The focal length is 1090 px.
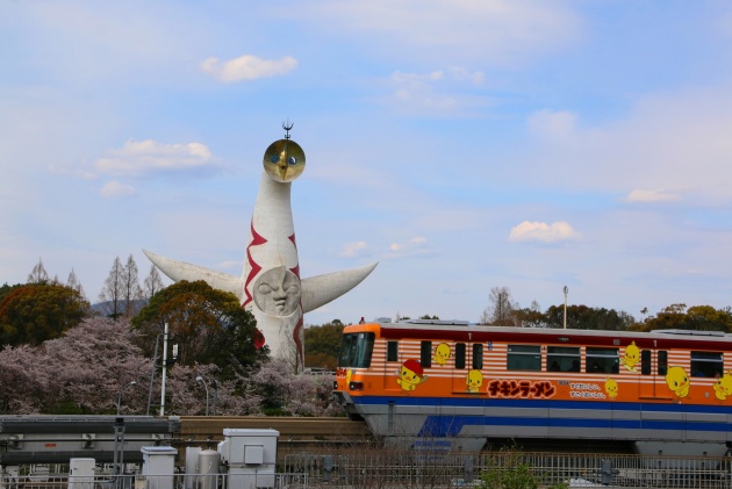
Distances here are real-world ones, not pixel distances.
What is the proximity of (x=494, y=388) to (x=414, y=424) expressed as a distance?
7.73 ft

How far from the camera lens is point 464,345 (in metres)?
29.0

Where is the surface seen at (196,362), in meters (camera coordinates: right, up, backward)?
(-8.65, -6.07, -55.78)

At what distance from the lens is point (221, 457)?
24.4 metres

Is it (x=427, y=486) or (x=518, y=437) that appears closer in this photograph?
(x=427, y=486)

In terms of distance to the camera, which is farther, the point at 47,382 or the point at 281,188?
the point at 281,188

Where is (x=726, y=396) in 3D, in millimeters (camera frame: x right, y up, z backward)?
(9976, -4209, -30126)

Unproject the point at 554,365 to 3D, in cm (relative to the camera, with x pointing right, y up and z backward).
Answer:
(508, -325, -2933)

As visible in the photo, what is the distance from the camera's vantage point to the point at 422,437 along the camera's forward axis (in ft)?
90.8

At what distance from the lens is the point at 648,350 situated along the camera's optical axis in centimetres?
2972

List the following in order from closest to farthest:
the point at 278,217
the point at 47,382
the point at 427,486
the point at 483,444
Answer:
the point at 427,486 < the point at 483,444 < the point at 47,382 < the point at 278,217

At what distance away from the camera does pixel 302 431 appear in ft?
93.9

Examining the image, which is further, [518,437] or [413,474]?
[518,437]

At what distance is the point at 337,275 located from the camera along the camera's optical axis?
71187 millimetres

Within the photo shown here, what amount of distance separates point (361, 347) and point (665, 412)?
8496mm

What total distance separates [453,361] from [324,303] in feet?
141

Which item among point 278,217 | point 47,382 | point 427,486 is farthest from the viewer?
point 278,217

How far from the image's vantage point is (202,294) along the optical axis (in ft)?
203

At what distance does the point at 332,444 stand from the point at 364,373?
2047 mm

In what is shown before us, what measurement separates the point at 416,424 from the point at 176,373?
26.6 metres

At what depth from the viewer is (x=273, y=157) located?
215 feet

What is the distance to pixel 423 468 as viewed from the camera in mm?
23900

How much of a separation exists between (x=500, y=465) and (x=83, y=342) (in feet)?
120
